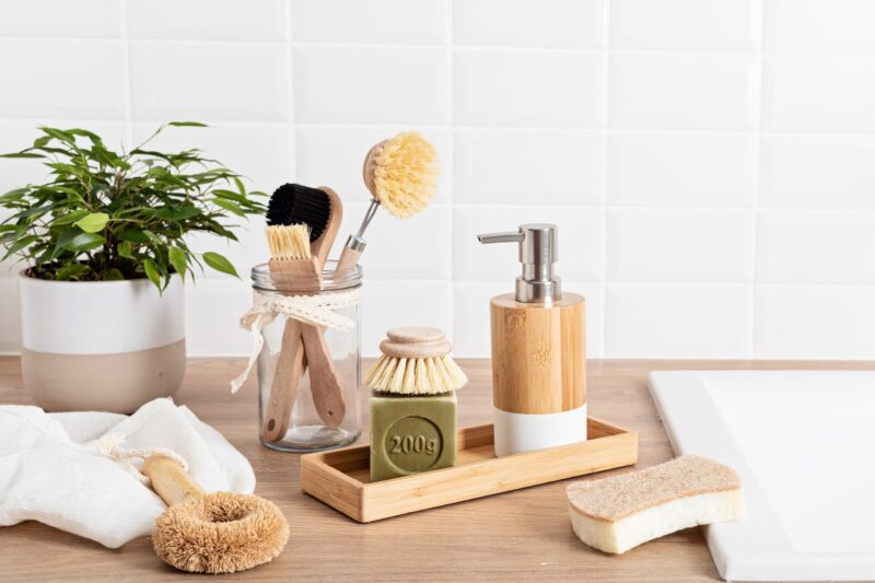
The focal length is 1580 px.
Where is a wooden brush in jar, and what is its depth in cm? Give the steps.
Location: (296, 333)
Endpoints: (279, 440), (303, 186)
Span in pixels = sqrt((303 - 279)^2 + (440 - 186)^2) = 255 px
Actual span: about 20.2 cm
Distance from the camera = focal length * actual span / span in pixels = 1580 * 20.2 / 255 = 125.2 cm
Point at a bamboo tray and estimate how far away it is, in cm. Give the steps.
Location: (458, 479)
Endpoints: (304, 489), (636, 450)
Span in pixels = sqrt((636 - 304)^2 + (489 - 450)^2) = 334 px
Actual span: about 24.6 cm
Distance from the camera = focal length * actual span / span in pixels = 1580 * 24.6 / 334 = 116.4 cm
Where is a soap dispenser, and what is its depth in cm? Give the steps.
Location: (536, 350)
Endpoints: (534, 223), (538, 449)
Span in pixels = sqrt((538 - 534)^2 + (449 - 223)^2) = 226 px
Actual span: about 17.1 cm
Distance from the camera = focal length * actual span / span in pixels = 1580 * 17.1 / 226 = 119.5 cm
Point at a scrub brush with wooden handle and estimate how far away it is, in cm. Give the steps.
Location: (292, 339)
Endpoints: (279, 440), (292, 225)
Span in pixels = sqrt((292 - 279)^2 + (440 - 225)^2) = 215 px
Actual span: about 17.0 cm
Distance from the camera = focal length * actual span / span in pixels = 1580 * 17.0 / 215 = 124.9 cm
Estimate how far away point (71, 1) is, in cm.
153.3
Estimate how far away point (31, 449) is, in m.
1.168
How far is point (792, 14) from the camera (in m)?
1.542
